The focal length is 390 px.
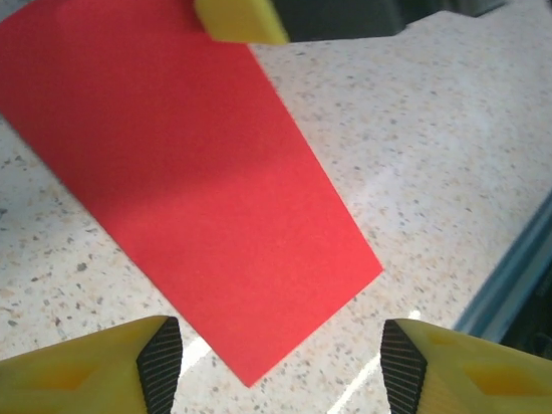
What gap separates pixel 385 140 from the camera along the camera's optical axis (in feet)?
0.841

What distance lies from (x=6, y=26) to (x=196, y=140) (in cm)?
8.7

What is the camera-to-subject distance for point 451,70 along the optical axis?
0.966 ft

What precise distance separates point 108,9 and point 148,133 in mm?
56

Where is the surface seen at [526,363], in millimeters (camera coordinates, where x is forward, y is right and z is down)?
(67, 43, 27)

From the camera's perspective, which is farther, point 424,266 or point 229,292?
point 424,266

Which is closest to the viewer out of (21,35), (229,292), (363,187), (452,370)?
(452,370)

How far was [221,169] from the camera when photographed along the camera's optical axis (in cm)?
19.6

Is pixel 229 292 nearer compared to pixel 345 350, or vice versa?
pixel 229 292

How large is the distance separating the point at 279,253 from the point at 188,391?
8.0 cm

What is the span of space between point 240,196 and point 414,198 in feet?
0.435

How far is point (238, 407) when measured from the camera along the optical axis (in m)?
0.200

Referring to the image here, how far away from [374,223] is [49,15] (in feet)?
0.666

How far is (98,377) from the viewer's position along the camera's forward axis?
6.3 centimetres

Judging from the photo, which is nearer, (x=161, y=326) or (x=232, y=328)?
(x=161, y=326)

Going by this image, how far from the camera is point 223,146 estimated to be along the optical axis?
197 millimetres

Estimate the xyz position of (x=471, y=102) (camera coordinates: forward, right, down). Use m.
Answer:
(0.307, 0.156, -0.083)

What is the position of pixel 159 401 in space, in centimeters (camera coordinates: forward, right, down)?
(8.5, -2.5, 4.2)

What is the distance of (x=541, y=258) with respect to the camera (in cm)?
35.9

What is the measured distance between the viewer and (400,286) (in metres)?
0.262

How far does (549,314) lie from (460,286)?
0.117 meters

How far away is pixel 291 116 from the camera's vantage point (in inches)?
8.60

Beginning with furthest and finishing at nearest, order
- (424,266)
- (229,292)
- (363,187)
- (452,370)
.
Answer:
(424,266)
(363,187)
(229,292)
(452,370)
